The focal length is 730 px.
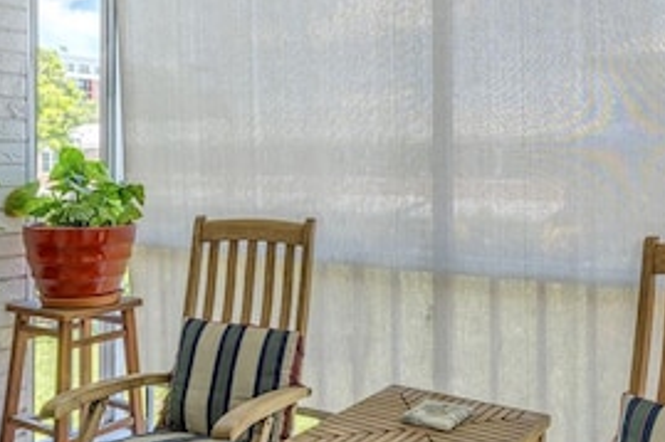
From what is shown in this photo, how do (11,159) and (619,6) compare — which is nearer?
(619,6)

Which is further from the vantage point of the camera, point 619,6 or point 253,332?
point 253,332

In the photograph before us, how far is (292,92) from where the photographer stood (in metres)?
2.73

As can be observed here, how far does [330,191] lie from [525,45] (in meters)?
0.88

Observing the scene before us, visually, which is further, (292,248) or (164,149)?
(164,149)

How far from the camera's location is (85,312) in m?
2.84

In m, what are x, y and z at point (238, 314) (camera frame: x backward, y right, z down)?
(-2.90, -0.35, 0.36)

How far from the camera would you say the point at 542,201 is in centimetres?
217

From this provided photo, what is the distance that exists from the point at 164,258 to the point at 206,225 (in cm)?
55

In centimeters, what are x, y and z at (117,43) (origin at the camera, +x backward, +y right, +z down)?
(-337, -94, -80)

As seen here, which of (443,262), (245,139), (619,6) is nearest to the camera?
(619,6)

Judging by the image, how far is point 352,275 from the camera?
104 inches

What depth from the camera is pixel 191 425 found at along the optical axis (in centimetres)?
242

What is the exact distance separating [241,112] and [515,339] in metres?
1.38

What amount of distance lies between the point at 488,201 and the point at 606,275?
0.43 meters

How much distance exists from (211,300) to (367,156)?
2.57 feet

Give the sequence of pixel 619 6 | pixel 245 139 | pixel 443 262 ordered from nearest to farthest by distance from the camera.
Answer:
pixel 619 6
pixel 443 262
pixel 245 139

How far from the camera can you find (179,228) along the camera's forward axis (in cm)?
316

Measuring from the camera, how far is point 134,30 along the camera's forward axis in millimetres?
3244

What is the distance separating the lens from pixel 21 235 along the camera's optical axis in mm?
3226

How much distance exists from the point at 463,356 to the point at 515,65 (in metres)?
0.95

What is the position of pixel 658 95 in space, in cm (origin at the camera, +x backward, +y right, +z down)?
(-194, 91, -35)

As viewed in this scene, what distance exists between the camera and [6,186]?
3189mm
